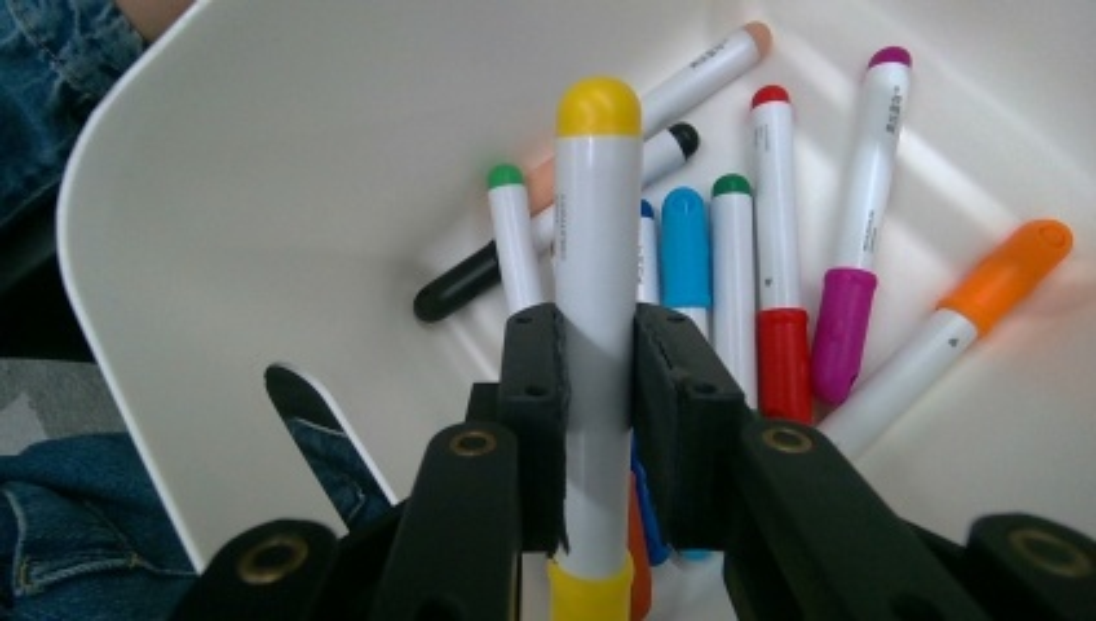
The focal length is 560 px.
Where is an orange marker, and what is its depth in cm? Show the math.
Location: (1014, 267)
Edges: (933, 317), (964, 348)
Apparent span = √((964 - 933)² + (348 - 317)²) = 44 px
True span ≈ 1.5 cm
Distance = focal length × true span / apparent span = 560 × 1.5 / 44 = 19.1 cm
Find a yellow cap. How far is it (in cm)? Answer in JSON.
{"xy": [598, 104], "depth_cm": 8.5}
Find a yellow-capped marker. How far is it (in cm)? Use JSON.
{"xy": [598, 141], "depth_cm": 8.6}
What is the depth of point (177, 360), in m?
0.12
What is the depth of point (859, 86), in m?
0.22
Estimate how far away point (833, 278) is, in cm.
20.1
